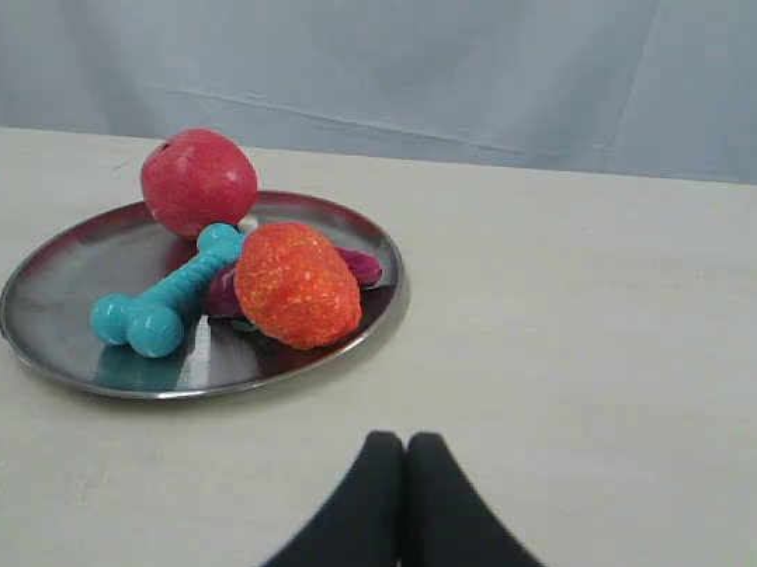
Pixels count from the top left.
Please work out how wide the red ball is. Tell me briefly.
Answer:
Looks like 3.3 inches.
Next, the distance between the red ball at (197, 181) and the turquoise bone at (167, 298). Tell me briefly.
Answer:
Around 4.3 inches.
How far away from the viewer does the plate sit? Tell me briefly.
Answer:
18.6 inches or so.
